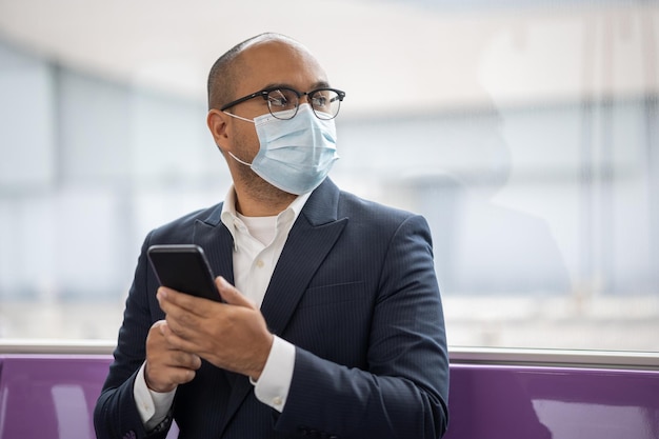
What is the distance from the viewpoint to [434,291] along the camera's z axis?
161 cm

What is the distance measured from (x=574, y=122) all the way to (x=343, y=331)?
900 millimetres

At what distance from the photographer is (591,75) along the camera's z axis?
1.93m

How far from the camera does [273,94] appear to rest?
174 cm

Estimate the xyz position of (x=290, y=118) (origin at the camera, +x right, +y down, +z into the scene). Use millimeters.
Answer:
(-95, -244, 1712)

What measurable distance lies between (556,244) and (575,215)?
10cm

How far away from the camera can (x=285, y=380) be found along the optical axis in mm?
1370

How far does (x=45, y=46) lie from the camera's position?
256 centimetres

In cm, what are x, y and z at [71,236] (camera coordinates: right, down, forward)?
(-92, 6, 254)

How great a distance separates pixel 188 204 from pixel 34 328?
741mm

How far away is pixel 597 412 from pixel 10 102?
223 centimetres

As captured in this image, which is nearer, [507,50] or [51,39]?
[507,50]

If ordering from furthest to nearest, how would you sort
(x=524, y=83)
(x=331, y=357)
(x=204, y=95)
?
(x=204, y=95), (x=524, y=83), (x=331, y=357)

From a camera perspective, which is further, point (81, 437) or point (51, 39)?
point (51, 39)

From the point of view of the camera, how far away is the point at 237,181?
1857mm

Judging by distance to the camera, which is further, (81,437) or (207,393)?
(81,437)

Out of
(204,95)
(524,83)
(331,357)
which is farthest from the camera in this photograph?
(204,95)

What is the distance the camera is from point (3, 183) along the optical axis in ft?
8.68

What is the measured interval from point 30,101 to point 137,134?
18.3 inches

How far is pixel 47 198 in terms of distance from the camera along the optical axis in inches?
101

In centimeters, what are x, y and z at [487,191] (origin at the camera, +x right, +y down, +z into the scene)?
(46, -8, 204)

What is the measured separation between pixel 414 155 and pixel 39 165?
1.39 metres

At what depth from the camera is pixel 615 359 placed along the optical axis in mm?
1844
